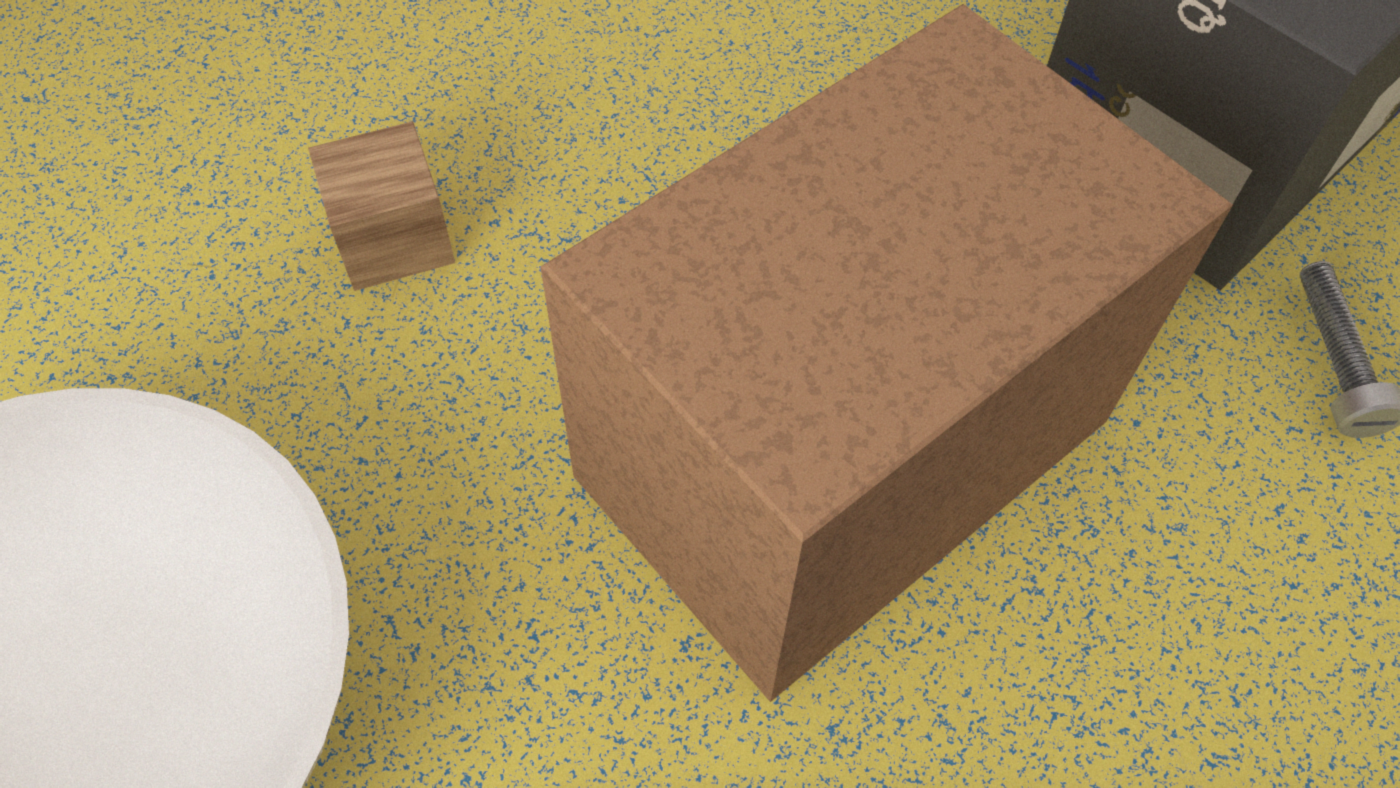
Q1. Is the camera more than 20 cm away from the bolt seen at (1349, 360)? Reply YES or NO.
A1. YES.

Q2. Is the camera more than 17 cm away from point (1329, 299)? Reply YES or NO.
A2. YES.

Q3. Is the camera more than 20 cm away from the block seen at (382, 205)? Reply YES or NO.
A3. YES.

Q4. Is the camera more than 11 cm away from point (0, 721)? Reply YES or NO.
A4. YES.

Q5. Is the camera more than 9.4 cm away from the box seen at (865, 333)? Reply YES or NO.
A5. YES.

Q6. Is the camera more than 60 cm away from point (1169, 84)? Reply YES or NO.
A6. NO.

